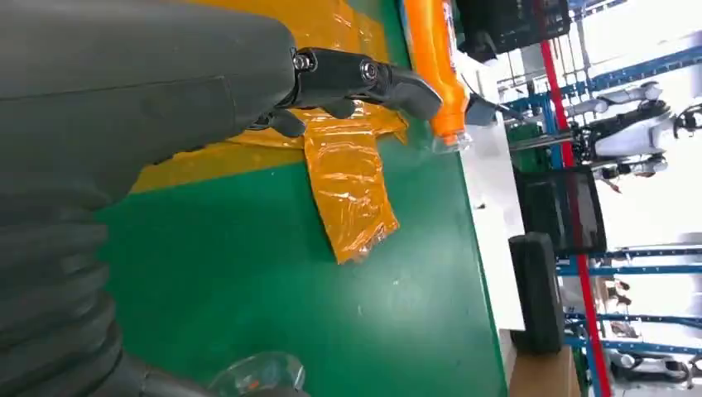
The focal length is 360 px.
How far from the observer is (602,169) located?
8.779 feet

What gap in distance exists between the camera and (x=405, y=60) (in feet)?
1.90

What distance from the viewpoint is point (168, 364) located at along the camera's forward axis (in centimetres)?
19.8

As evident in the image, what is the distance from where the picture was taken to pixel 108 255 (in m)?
0.18

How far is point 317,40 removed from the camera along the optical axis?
1.206ft

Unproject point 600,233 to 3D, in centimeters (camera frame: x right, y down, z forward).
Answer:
(123.4, 16.9, 176.8)

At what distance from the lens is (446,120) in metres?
0.54

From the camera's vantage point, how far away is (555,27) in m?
1.77

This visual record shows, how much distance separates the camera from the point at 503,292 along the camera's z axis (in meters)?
0.73

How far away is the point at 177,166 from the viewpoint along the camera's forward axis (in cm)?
22.1
